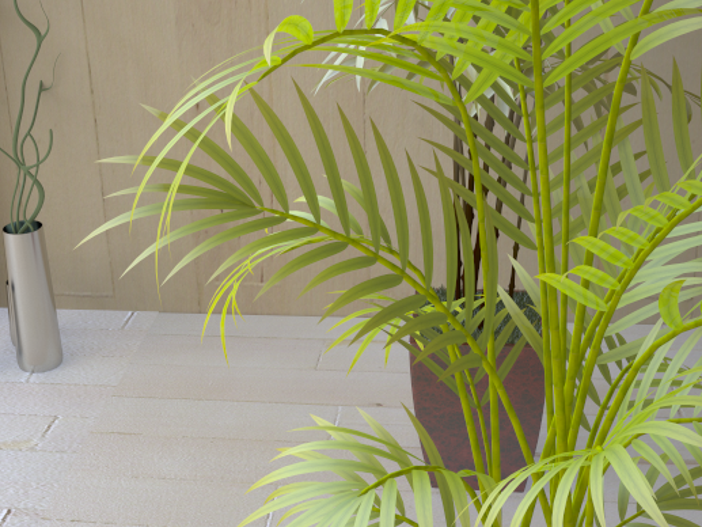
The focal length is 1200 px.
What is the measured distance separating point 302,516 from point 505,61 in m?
0.46

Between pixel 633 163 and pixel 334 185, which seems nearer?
pixel 334 185

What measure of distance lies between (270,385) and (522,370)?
0.60m

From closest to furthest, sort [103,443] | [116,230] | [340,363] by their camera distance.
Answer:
[103,443] → [340,363] → [116,230]

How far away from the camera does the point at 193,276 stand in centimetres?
251

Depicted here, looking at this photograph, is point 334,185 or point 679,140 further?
point 679,140

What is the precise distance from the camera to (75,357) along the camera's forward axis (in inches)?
92.8

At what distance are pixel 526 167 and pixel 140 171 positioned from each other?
1320 mm

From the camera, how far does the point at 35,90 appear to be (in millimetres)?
2377

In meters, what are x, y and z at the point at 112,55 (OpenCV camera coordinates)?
(-0.47, -0.41, 2.33)

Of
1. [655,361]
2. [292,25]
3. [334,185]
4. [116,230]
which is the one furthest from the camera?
[116,230]

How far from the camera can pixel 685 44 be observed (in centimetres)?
223

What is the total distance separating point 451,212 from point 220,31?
4.21 feet

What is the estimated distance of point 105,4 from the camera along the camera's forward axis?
7.53 ft

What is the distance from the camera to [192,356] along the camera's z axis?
2.35 meters

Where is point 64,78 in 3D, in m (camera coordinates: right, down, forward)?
(-0.57, -0.37, 2.36)

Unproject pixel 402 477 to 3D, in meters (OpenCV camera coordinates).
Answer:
(0.08, 0.34, 1.95)

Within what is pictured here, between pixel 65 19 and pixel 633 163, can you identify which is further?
pixel 65 19

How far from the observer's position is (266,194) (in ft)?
7.93

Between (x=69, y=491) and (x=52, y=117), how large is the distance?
0.83 metres

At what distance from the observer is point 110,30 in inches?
91.1

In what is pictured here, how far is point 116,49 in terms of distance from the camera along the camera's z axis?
2329 mm

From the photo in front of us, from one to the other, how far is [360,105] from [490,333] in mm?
1248
